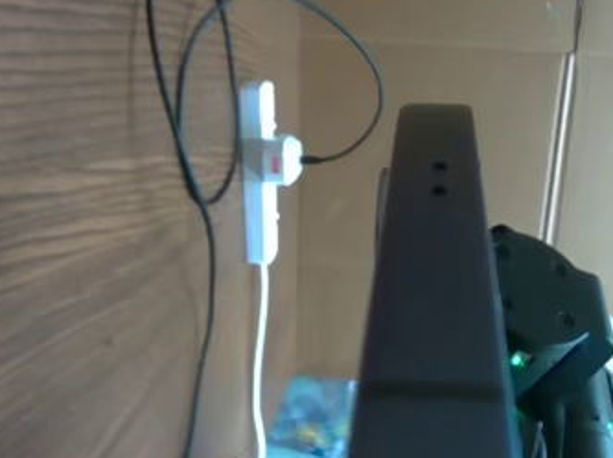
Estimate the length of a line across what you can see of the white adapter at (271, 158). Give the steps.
Actual size ≈ 20.1 cm
Edges: (267, 81), (277, 253)
Size in the image = √((277 - 267)² + (253 - 81)²) = 172 px
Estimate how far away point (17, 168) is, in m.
0.271
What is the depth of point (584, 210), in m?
1.013
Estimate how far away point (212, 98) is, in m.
0.540
